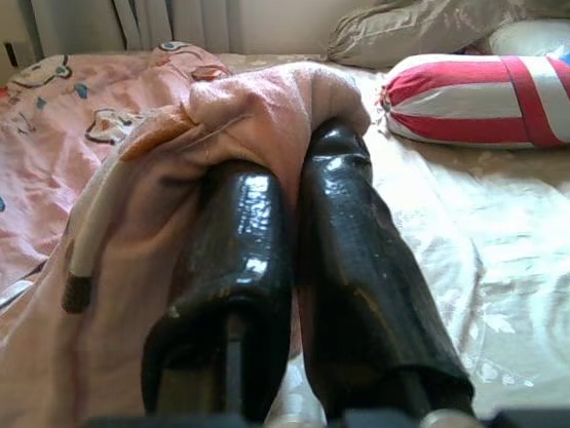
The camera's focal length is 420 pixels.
Locate a pale cream bedsheet and estimate the distance from the camera (cm). Not visible? Then just say "None". -> [476, 256], 70 centimeters
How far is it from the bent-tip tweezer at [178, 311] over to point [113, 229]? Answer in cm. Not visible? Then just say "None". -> None
What's the camera's distance to point [569, 91]? Answer in cm. -> 92
need distance point [409, 191] to point [177, 164]
Answer in cm. -> 81
